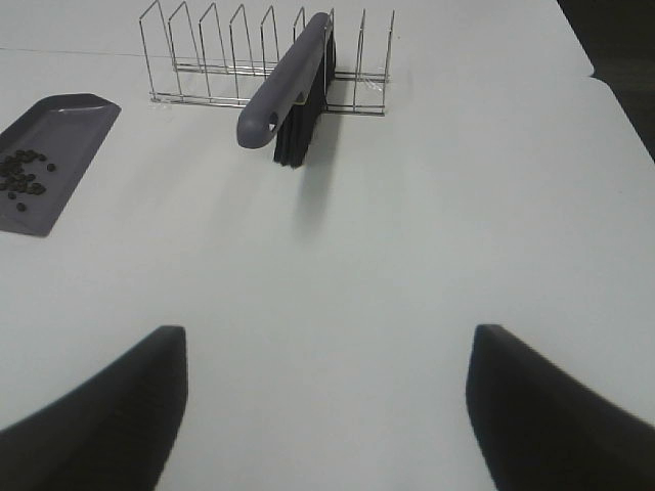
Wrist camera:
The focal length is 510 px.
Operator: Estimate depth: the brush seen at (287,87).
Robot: About 18.1 in
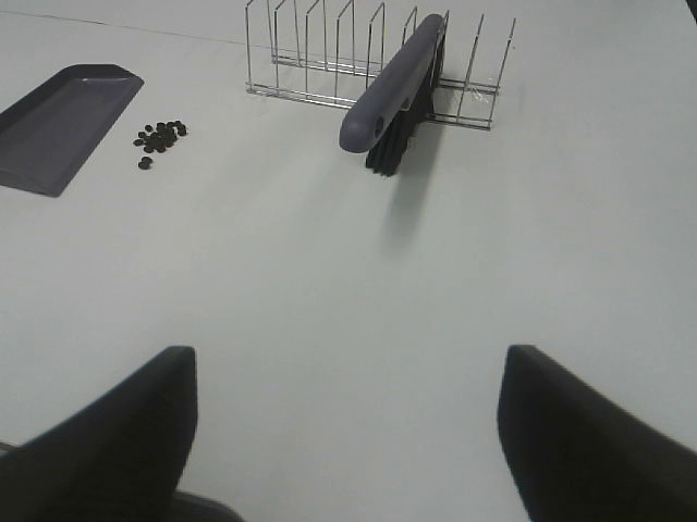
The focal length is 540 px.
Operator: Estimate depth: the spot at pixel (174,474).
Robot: About 4.2 in
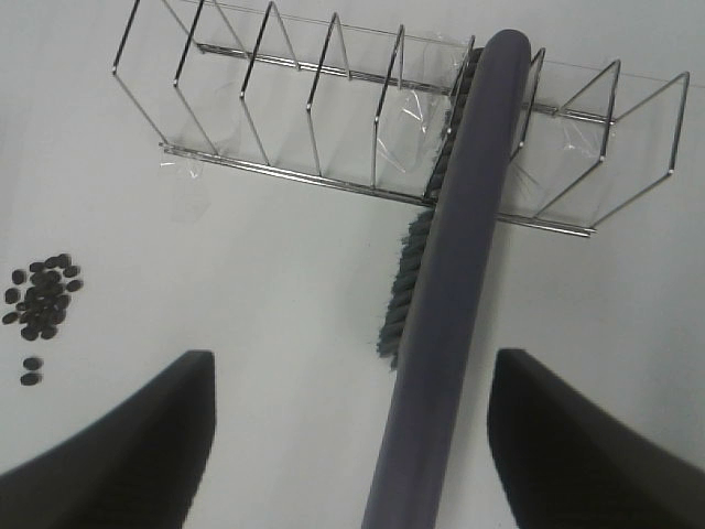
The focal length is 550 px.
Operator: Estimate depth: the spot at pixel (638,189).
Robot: About 14.9 in
